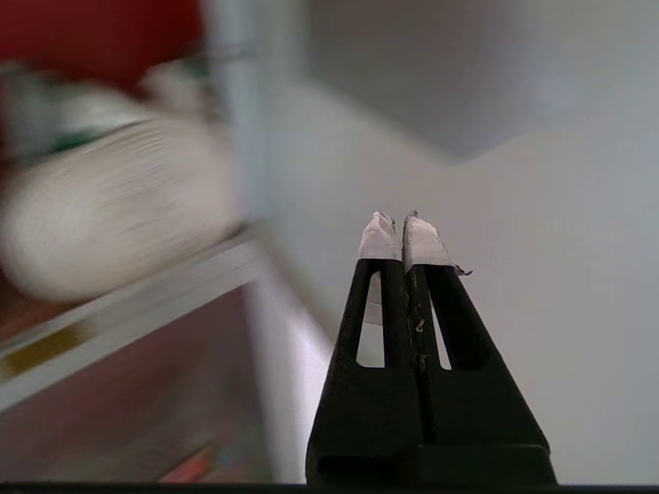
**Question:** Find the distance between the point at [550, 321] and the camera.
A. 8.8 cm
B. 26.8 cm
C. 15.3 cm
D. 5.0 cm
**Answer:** B.

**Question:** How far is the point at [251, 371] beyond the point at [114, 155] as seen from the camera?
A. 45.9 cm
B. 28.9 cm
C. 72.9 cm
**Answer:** B.

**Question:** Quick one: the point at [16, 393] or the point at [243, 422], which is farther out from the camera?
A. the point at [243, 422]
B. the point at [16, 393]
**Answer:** A.

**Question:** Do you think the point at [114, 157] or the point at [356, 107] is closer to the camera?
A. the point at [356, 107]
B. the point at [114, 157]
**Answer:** A.

